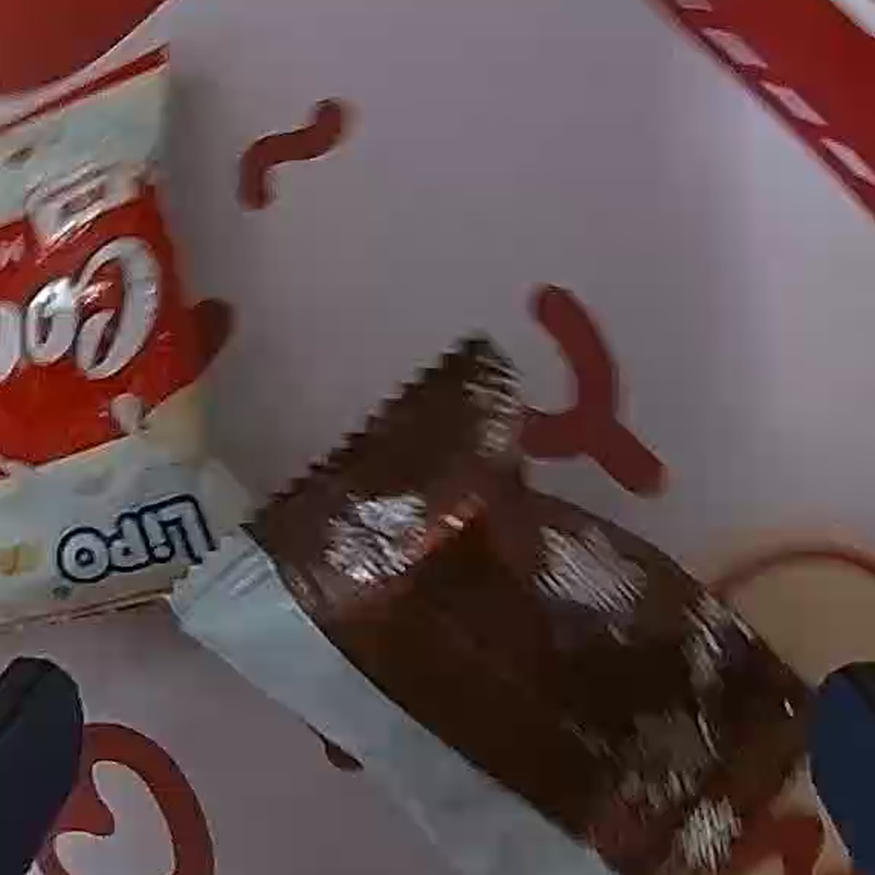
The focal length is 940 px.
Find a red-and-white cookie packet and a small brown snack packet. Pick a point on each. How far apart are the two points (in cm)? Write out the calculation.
Red-and-white cookie packet: pixel (0, 347), depth ≈ 11.7 cm
Small brown snack packet: pixel (561, 704), depth ≈ 11.2 cm
Difference across the image ≈ 8.6 cm
Depth difference = 11.7 - 11.2 = 0.5 cm
Straight-line distance = √(difference across the image² + depth difference²) = √(8.6² + 0.5²) = 8.6 cm
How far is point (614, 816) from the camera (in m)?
0.118
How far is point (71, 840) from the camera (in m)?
0.122
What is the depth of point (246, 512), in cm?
11.9
